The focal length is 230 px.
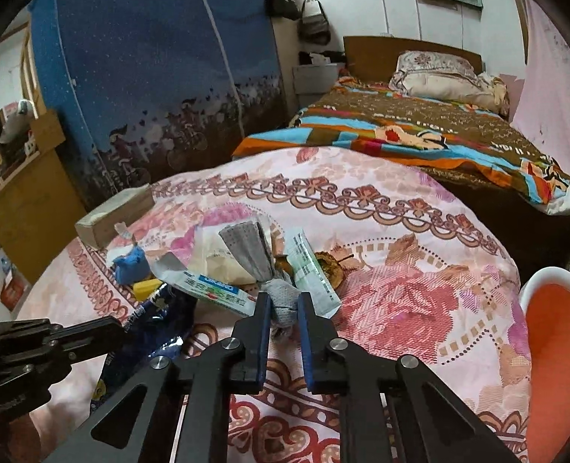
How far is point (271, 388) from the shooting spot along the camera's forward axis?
0.100 m

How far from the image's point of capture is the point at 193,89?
2.729 ft

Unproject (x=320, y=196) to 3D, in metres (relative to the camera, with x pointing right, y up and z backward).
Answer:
(0.032, 0.031, -0.202)

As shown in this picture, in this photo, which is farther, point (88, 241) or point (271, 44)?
point (271, 44)

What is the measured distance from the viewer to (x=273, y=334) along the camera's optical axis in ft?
0.405

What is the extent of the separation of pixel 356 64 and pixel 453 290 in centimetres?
241.0

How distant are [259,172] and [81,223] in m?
0.276

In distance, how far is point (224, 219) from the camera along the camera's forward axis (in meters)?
0.216

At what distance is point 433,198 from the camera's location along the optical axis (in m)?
0.183

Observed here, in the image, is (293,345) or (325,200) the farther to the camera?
(325,200)

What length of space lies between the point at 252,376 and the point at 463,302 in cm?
12.9

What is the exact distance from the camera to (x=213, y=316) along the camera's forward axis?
0.451 feet

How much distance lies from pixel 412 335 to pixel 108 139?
91.2 centimetres

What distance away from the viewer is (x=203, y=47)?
0.793 meters

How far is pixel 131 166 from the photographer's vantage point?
2.265ft

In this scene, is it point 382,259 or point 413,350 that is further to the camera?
point 382,259

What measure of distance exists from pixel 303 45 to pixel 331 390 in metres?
2.637

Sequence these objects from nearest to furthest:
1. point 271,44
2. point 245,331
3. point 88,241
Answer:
point 245,331 < point 88,241 < point 271,44

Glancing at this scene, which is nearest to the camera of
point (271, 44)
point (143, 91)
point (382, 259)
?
point (382, 259)

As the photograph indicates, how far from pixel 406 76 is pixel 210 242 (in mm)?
1969

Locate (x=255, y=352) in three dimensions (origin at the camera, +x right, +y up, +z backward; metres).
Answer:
(-0.010, -0.042, -0.073)

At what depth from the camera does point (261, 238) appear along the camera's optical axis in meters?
0.126

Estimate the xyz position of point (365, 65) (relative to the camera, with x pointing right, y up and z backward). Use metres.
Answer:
(0.785, 1.610, -1.721)
